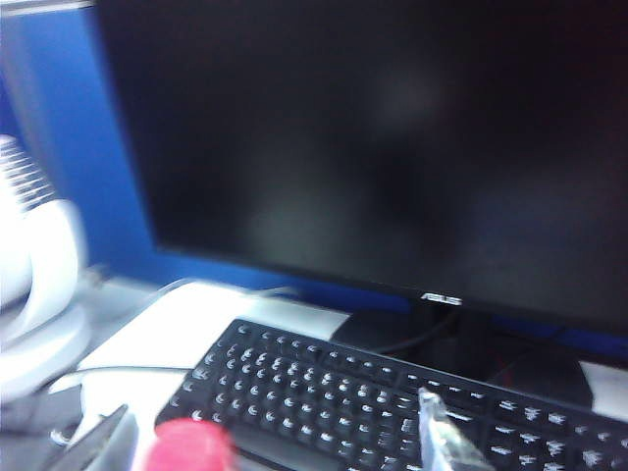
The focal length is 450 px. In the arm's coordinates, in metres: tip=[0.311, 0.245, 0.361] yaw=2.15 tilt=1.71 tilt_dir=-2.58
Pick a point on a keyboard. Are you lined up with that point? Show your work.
Keyboard: pixel (343, 392)
Spot straight below the gripper: below the image
Offset right in the image: about 0.005 m
Offset up in the image: about 0.244 m
Image right, in the arm's axes = (cos(yaw), sin(yaw)) = (cos(2.15), sin(2.15)) = (-0.547, 0.837)
Image up, in the arm's axes = (-sin(yaw), cos(yaw)) = (-0.837, -0.547)
Move = offset right * image right + offset up * image up = 0.005 * (-0.547, 0.837) + 0.244 * (-0.837, -0.547) = (-0.207, -0.129) m
Goal = tip + move = (0.311, 0.245) + (-0.207, -0.129) = (0.104, 0.116) m
Distance to move = sqrt((-0.207)^2 + (-0.129)^2) = 0.244 m
Lined up (within 0.02 m)? 0.244 >= 0.02, so no
